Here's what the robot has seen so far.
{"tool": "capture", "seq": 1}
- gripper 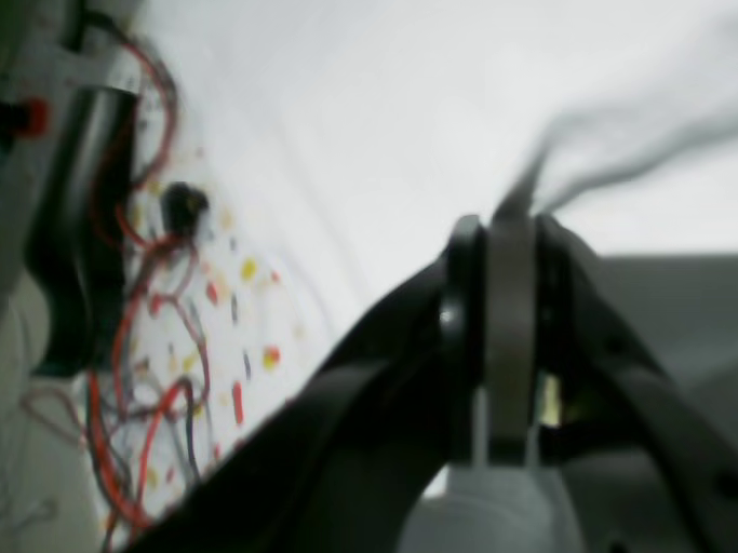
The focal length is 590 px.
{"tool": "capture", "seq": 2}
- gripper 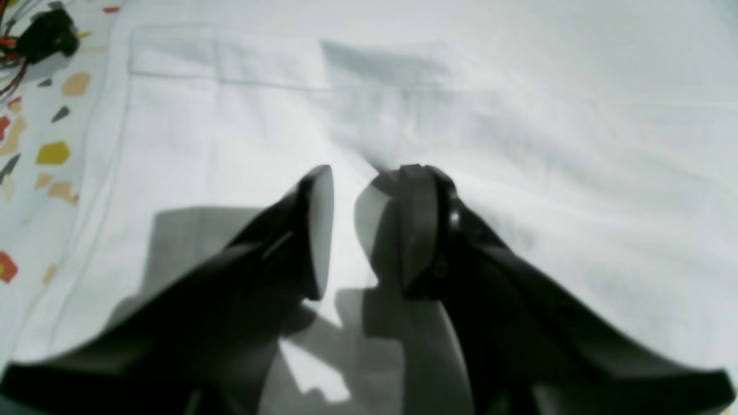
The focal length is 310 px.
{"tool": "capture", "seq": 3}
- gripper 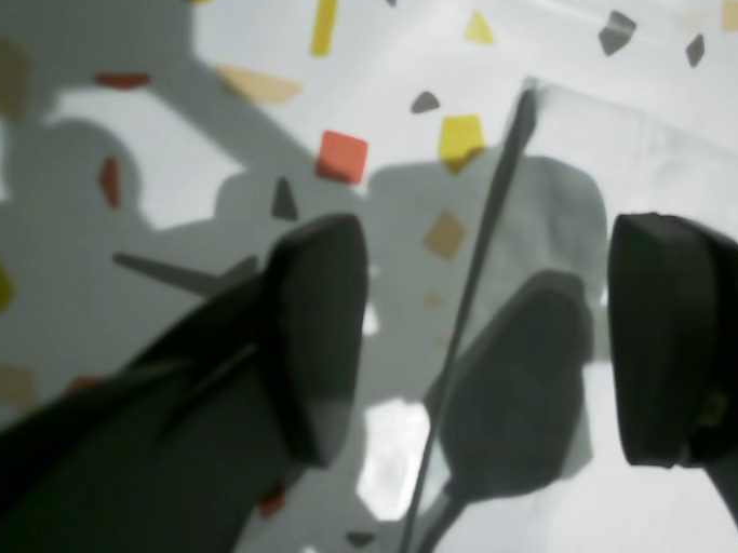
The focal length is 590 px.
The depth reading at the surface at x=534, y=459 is 13 centimetres.
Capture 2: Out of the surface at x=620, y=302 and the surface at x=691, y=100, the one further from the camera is the surface at x=691, y=100.
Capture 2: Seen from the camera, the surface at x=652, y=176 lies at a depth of 14 centimetres.
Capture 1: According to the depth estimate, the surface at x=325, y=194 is 26 centimetres from the camera.
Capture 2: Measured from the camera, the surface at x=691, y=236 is 13 centimetres away.
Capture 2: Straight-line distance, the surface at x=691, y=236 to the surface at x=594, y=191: 4 centimetres.
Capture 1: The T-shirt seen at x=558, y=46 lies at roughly 17 centimetres from the camera.
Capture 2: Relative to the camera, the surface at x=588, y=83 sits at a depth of 16 centimetres.
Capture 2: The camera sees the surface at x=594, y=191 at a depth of 14 centimetres.
